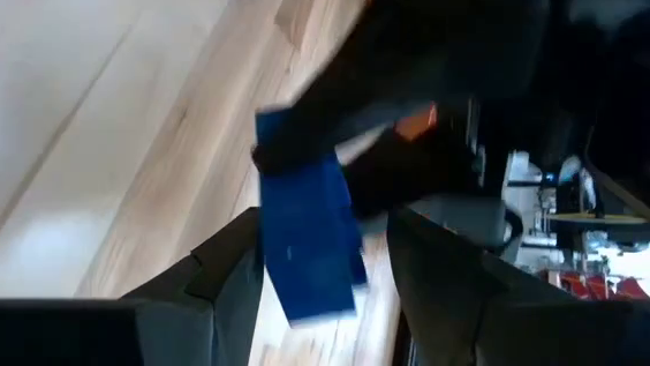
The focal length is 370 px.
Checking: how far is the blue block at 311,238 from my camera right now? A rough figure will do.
about 9 cm
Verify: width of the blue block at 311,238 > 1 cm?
yes
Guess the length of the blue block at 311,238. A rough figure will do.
about 4 cm
